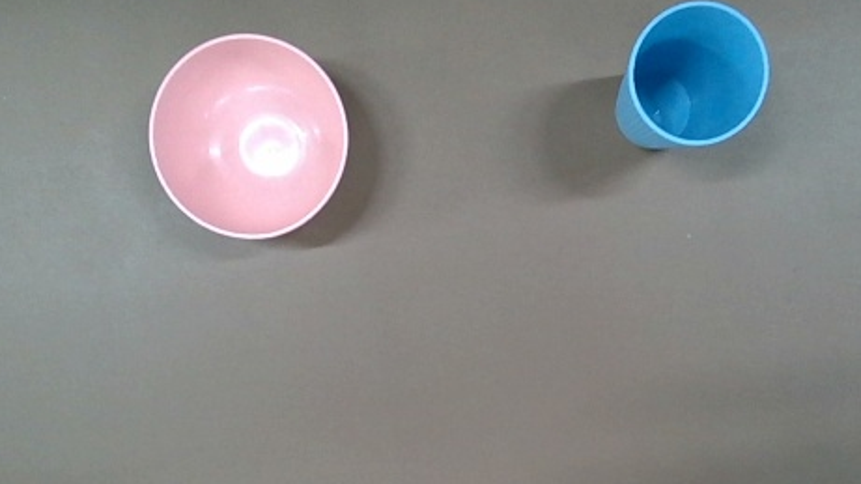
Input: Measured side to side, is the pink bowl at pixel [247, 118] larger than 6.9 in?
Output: No
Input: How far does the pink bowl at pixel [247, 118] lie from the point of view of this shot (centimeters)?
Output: 52.4 cm
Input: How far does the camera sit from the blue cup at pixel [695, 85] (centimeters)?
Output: 50.6 cm
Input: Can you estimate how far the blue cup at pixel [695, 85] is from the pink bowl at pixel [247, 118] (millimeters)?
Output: 321 mm
